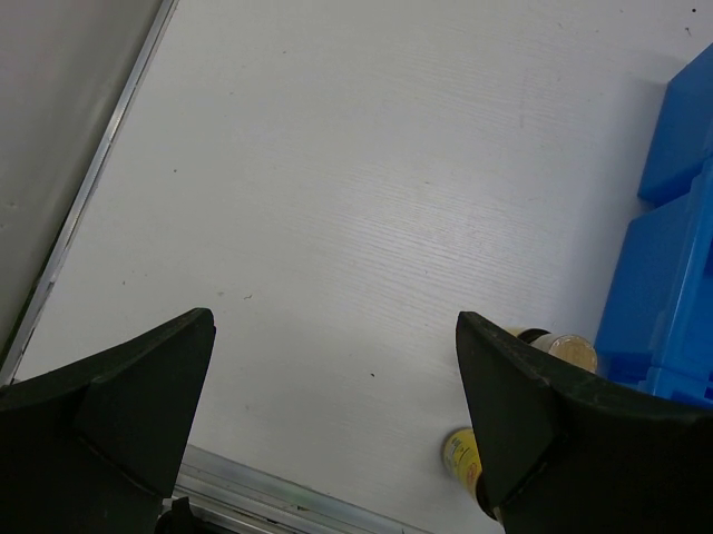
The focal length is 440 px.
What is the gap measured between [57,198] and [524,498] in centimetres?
49.6

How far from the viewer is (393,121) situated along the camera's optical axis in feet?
1.39

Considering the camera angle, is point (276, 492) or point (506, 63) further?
point (506, 63)

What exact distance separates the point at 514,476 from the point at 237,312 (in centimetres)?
33.4

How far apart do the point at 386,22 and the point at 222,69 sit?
0.17m

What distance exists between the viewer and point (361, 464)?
0.38 metres

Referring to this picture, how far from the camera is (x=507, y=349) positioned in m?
0.10

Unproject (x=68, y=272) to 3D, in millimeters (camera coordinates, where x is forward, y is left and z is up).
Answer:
(412, 266, -1)

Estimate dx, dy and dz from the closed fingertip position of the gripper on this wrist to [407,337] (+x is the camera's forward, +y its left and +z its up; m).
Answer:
(0.241, -0.058, -0.043)

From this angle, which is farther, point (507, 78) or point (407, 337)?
point (507, 78)

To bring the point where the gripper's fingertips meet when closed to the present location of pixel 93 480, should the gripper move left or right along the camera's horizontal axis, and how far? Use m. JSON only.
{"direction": "left", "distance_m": 0.044}

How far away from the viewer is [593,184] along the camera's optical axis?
1.339ft

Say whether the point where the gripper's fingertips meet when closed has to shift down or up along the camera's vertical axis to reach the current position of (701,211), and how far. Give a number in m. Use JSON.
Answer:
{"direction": "up", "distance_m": 0.057}

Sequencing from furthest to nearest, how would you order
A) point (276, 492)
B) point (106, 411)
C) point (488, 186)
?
point (488, 186)
point (276, 492)
point (106, 411)

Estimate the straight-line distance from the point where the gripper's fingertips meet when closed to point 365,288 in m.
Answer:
0.25

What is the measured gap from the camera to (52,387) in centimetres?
8.1

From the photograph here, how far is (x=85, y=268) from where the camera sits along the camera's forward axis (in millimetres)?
412

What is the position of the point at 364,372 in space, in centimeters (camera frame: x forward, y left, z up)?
(38.7, -1.5, -8.9)

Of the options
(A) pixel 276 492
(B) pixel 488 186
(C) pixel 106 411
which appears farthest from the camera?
(B) pixel 488 186

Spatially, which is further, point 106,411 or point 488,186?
point 488,186

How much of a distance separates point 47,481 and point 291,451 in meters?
0.33

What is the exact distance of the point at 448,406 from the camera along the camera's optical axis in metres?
0.38

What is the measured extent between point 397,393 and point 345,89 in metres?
0.29

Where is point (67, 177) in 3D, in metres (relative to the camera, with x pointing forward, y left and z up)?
(0.442, 0.287, 0.096)

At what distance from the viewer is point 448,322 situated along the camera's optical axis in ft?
1.29

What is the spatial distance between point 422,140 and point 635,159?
0.664 feet

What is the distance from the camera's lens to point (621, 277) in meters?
0.38
